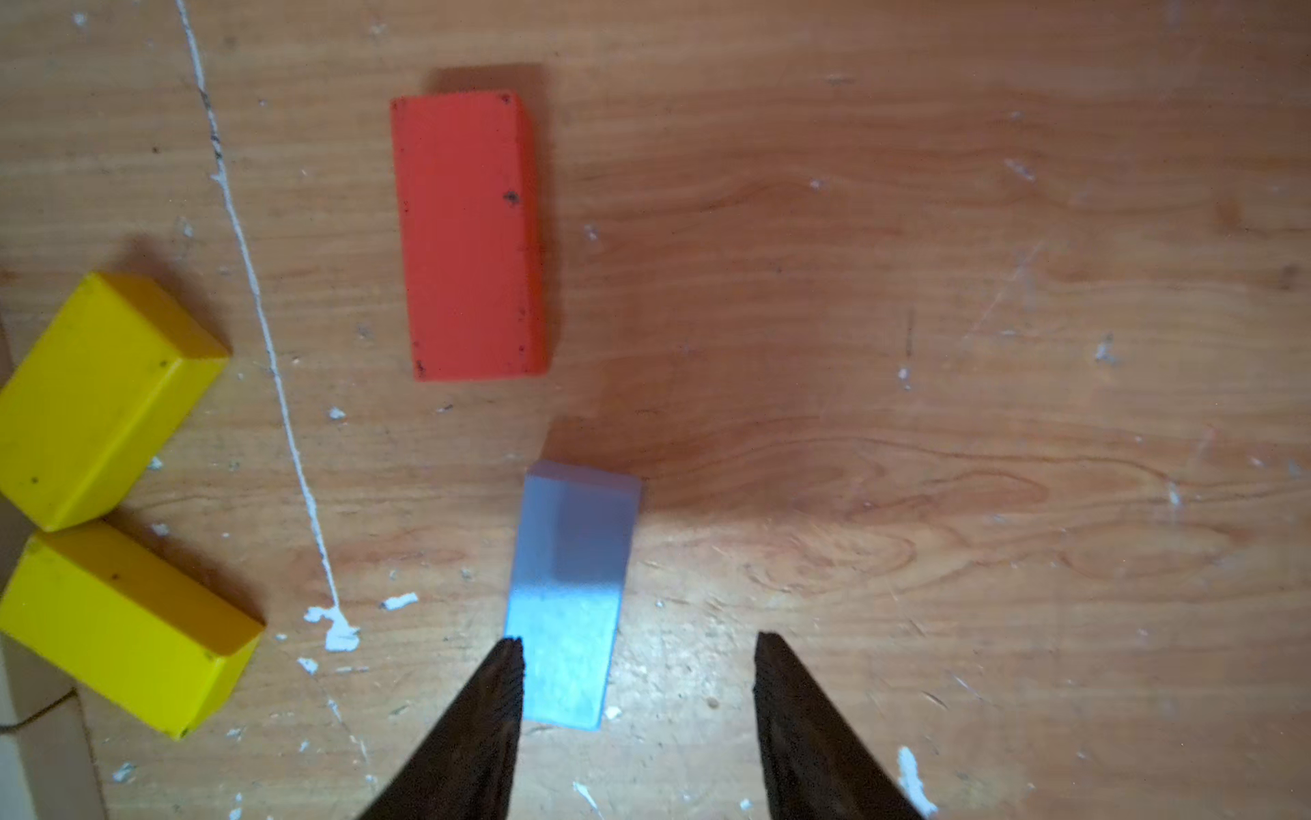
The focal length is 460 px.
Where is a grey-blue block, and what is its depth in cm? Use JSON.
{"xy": [580, 502], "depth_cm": 11.3}
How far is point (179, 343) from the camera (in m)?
0.115
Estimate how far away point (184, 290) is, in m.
0.126
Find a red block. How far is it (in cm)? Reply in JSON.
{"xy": [461, 138], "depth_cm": 10.5}
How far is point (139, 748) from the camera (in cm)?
14.3
